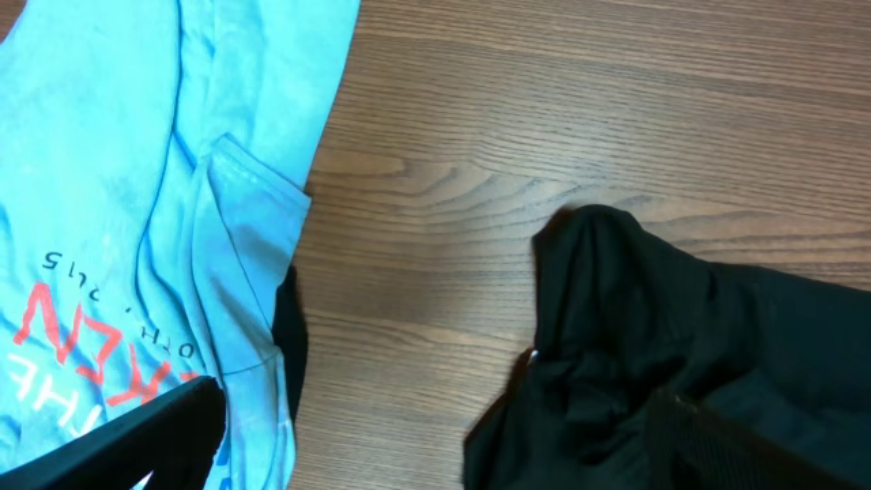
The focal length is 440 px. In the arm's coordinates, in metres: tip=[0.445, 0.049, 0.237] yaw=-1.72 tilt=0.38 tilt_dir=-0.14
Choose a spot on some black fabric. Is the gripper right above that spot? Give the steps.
Black fabric: pixel (289, 321)
Going straight down, the gripper lands at: (435, 266)
Offset right in the picture ~ -0.111 m
Offset up in the picture ~ -0.043 m
Picture right, in the arm's axes = (cos(yaw), sin(yaw)) = (cos(-1.72), sin(-1.72)) = (-0.149, -0.989)
Picture up, in the arm's axes = (-sin(yaw), cos(yaw)) = (0.989, -0.149)
Move = offset right * picture right + offset up * picture up = -0.111 * (-0.149, -0.989) + (-0.043) * (0.989, -0.149) = (-0.026, 0.116) m
New position = tip + move = (0.445, 0.049) + (-0.026, 0.116) = (0.419, 0.165) m
Length of the move = sqrt((-0.026)**2 + 0.116**2) = 0.119 m
Lined up (within 0.02 m)? 0.119 >= 0.02, so no
